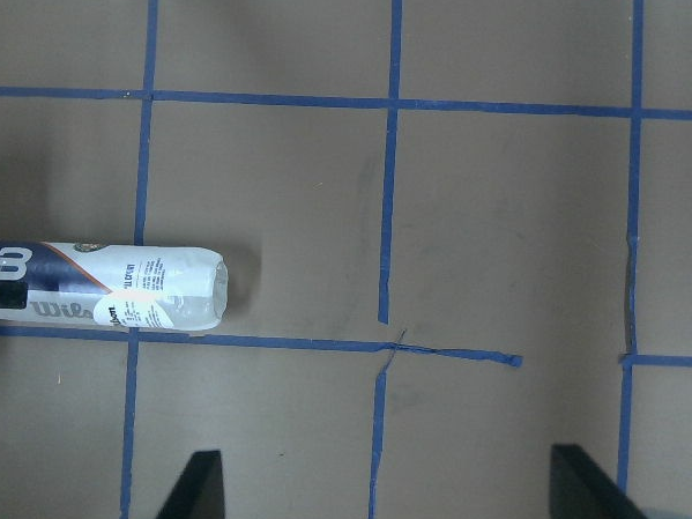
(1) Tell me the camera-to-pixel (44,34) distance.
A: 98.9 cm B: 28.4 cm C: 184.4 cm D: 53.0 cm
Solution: D: 53.0 cm
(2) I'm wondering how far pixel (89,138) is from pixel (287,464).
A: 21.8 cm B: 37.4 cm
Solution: B: 37.4 cm
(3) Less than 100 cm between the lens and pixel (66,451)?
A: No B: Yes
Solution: B: Yes
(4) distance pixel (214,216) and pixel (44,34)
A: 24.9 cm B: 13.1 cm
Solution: A: 24.9 cm
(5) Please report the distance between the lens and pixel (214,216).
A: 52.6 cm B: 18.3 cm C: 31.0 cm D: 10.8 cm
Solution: A: 52.6 cm
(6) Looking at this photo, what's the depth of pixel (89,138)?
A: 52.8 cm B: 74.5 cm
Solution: A: 52.8 cm
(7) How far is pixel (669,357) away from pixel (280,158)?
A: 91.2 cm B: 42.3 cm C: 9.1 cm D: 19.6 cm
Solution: B: 42.3 cm
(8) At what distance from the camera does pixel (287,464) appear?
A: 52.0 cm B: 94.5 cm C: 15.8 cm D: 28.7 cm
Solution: A: 52.0 cm
